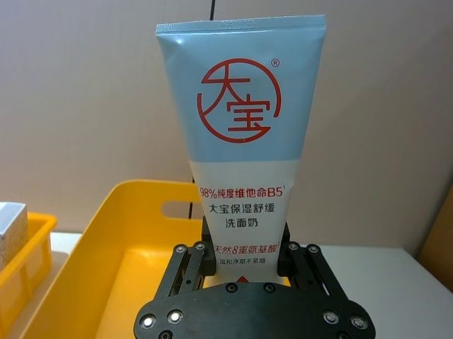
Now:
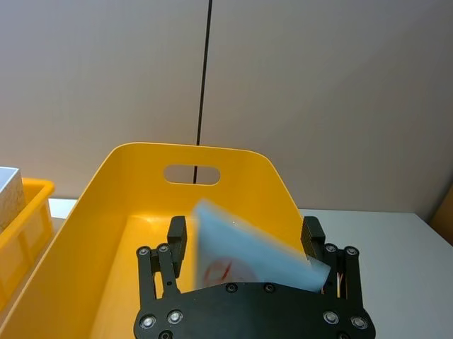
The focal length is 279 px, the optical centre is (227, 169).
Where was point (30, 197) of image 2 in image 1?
[33, 231]
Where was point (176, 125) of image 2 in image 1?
[174, 164]
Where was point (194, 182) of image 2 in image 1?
[189, 217]
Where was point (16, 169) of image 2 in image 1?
[23, 205]
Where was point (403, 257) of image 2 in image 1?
[392, 292]
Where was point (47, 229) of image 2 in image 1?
[46, 263]
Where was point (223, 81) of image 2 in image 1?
hidden
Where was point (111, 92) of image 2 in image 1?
[115, 134]
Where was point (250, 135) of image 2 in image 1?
hidden
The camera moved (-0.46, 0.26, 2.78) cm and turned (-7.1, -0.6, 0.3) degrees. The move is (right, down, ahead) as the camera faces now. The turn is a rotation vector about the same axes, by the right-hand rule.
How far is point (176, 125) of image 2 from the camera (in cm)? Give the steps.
In image 1: (174, 164)
Lens distortion: small
Corrected for the turn = (174, 164) rotated by (7.1, 0.6, -0.3) degrees = (176, 129)
Shift in y = 129 - 125 = 4 px, too small to triangulate
Depth by eye ~ 39.5 cm
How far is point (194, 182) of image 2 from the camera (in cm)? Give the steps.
In image 1: (189, 217)
Lens distortion: small
Corrected for the turn = (189, 217) rotated by (7.1, 0.6, -0.3) degrees = (193, 182)
Shift in x = 193 - 194 = -1 px, too small to triangulate
Depth by eye ~ 44.3 cm
